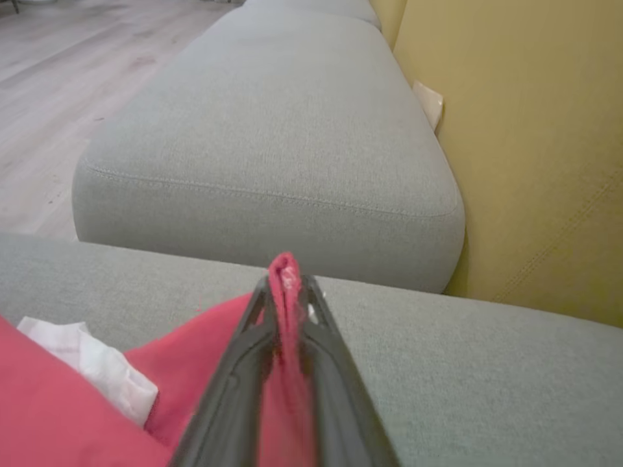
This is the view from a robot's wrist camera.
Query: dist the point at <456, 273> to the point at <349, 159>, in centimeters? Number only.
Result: 24.3
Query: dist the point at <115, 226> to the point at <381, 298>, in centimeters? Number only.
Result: 35.1
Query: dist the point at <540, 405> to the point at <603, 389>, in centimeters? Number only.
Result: 6.7
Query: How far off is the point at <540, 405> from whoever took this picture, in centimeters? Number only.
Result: 21.3
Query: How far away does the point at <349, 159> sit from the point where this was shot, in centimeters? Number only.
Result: 45.2
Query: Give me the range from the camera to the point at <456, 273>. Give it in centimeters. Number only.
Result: 50.8
